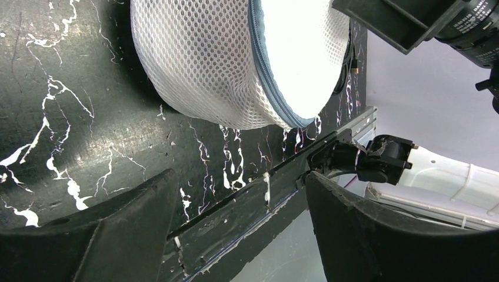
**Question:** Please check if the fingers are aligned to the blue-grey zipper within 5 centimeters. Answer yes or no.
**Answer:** yes

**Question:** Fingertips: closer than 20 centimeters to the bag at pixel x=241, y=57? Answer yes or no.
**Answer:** yes

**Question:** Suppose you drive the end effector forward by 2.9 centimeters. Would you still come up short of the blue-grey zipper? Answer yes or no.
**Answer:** yes

